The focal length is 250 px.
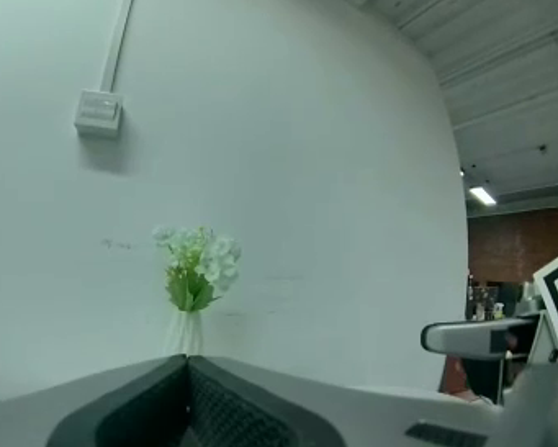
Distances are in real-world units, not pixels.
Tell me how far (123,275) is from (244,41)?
2.451 ft

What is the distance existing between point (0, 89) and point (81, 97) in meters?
0.219

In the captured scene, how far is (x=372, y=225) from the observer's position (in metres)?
0.867

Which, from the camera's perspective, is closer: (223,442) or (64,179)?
(223,442)

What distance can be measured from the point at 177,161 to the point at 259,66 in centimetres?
41.6

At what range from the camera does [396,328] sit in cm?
91.7

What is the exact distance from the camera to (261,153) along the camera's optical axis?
63.4 centimetres

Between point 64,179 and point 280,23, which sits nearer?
point 64,179

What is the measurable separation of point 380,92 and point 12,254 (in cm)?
138.7

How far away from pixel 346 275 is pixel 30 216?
0.819m

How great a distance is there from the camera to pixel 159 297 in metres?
0.441

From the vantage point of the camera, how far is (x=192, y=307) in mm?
367

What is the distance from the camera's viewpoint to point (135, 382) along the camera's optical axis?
71 mm

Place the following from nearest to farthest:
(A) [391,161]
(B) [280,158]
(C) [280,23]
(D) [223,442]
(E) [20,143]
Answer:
(D) [223,442] → (E) [20,143] → (B) [280,158] → (C) [280,23] → (A) [391,161]

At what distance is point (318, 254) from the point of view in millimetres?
704

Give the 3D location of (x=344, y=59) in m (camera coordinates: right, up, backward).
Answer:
(0.304, 0.654, -0.959)

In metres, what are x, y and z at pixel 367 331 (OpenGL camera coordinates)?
(0.304, -0.344, -0.808)

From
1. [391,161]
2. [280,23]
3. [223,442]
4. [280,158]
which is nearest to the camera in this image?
[223,442]

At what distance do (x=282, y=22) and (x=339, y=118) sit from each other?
0.409 meters

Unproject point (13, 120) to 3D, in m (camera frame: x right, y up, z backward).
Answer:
(-0.518, 0.233, -0.291)

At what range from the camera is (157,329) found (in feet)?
1.413

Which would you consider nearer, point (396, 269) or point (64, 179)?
point (64, 179)

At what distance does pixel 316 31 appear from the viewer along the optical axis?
0.898 meters
